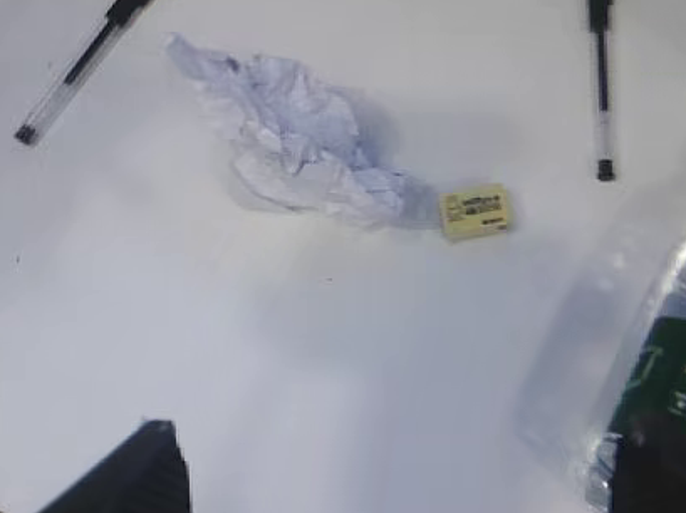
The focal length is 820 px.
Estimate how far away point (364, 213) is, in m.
0.389
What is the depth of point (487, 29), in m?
0.438
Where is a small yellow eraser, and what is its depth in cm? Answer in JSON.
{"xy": [477, 212], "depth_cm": 39.3}
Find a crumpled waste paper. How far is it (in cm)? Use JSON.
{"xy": [299, 139], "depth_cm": 36.3}
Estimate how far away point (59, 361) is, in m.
0.401
